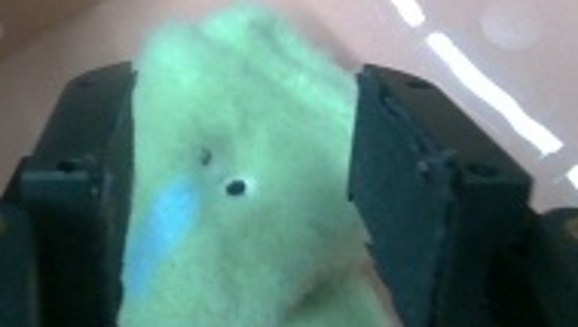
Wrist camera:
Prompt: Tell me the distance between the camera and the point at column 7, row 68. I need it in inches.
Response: Close to 8.7 in.

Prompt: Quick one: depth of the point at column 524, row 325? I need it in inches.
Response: 3.0 in or so.

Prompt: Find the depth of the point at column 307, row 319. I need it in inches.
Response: 5.7 in, roughly.

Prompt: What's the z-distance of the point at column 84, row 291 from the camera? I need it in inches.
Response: The camera is 3.0 in from the point at column 84, row 291.

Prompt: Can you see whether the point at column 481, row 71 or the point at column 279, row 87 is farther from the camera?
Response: The farther one is the point at column 481, row 71.

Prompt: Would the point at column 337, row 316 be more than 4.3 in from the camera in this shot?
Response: Yes.

